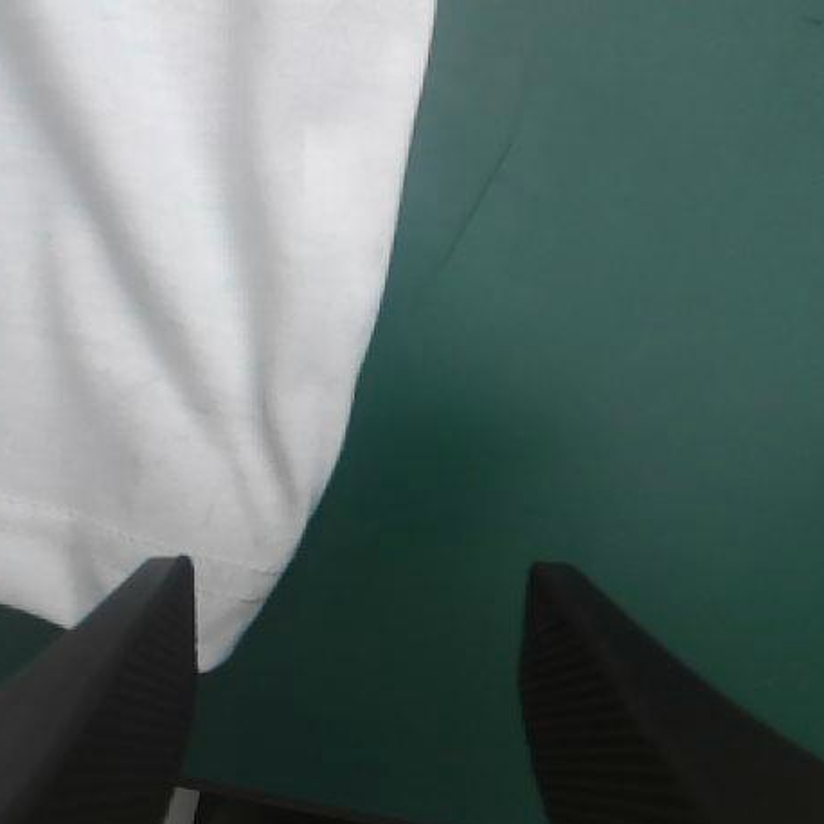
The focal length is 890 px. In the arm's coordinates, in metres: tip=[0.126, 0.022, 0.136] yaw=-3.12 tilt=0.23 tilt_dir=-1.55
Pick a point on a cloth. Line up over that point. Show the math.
Cloth: at (85, 232)
Going straight down, the gripper lands at: (354, 506)
Gap right in the image ≈ -0.053 m
Gap up in the image ≈ 0.054 m
Image right, in the arm's axes = (cos(yaw), sin(yaw)) = (cos(-3.12), sin(-3.12)) = (-1.000, -0.022)
Image up, in the arm's axes = (-sin(yaw), cos(yaw)) = (0.022, -1.000)
Move = gap right · image right + gap up · image up = -0.053 · (-1.000, -0.022) + 0.054 · (0.022, -1.000) = (0.054, -0.053) m
Target = tip + move = (0.126, 0.022) + (0.054, -0.053) = (0.180, -0.031) m
Distance to move = √(0.054² + (-0.053)²) = 0.076 m
Already lined up (within 0.02 m)? 0.076 ≥ 0.02, so no
